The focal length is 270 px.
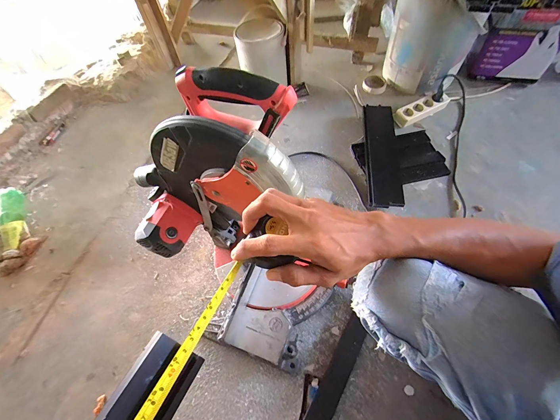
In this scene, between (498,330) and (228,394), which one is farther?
(228,394)

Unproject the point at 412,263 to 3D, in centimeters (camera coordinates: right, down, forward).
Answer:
(14.7, 6.0, 29.6)

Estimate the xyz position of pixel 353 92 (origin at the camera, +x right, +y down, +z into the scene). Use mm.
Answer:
(289, -459, 1041)

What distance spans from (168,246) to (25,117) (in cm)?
86.7

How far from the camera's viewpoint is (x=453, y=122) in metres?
0.929

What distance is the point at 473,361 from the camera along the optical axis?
0.870 feet

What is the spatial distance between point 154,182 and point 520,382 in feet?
1.950

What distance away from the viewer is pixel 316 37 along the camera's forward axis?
1.093 metres

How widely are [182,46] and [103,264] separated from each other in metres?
1.127

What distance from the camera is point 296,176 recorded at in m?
0.386

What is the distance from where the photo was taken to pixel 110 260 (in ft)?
2.360

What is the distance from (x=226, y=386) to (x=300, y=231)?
0.476 m

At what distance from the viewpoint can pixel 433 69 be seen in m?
0.930

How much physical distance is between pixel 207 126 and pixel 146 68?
3.300 ft

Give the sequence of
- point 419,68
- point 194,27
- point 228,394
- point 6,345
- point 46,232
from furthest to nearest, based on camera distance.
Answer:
point 194,27 → point 419,68 → point 46,232 → point 6,345 → point 228,394

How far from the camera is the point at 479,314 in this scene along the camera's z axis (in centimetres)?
27.3

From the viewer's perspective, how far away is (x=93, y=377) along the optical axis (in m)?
0.569

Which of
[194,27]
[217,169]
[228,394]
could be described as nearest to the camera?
[217,169]

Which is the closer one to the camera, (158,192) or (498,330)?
(498,330)

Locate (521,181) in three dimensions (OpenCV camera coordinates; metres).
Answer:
(0.708, -0.083, 0.779)

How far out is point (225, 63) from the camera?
126.3 cm

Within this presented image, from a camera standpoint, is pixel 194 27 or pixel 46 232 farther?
pixel 194 27

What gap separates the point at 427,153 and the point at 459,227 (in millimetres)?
611
